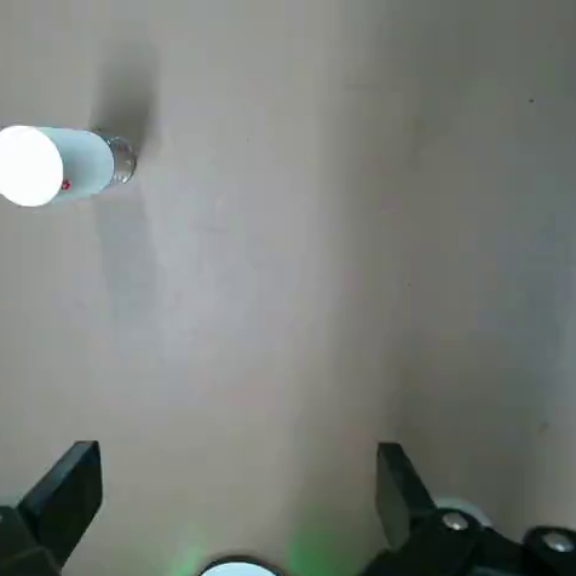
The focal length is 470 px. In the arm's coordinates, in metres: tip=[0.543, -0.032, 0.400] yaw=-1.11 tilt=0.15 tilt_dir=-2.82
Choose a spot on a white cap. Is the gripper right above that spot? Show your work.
White cap: pixel (24, 162)
Where the gripper would land: (272, 247)
Offset right in the image: about -0.182 m
Offset up in the image: about 0.096 m
Image right, in the arm's axes = (cos(yaw), sin(yaw)) = (cos(-1.11), sin(-1.11)) = (0.445, -0.896)
Image up, in the arm's axes = (-sin(yaw), cos(yaw)) = (0.896, 0.445)
Move = offset right * image right + offset up * image up = -0.182 * (0.445, -0.896) + 0.096 * (0.896, 0.445) = (0.005, 0.206) m
Goal = tip + move = (0.543, -0.032) + (0.005, 0.206) = (0.548, 0.174) m
Length of the move = sqrt(0.005^2 + 0.206^2) = 0.206 m
Lined up (within 0.02 m)? 0.206 >= 0.02, so no
